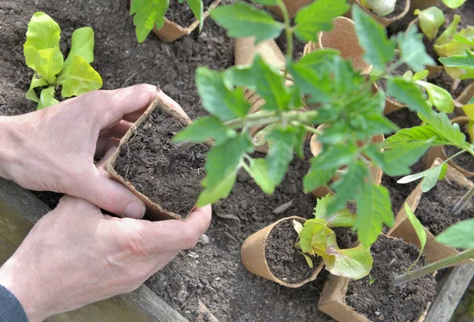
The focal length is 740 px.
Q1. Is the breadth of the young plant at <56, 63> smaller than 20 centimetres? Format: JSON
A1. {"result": true}

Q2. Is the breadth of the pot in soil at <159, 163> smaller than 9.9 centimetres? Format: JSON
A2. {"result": true}

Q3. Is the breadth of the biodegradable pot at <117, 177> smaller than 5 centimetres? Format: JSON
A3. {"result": false}

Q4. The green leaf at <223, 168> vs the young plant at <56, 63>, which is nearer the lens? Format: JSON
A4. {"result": "green leaf"}

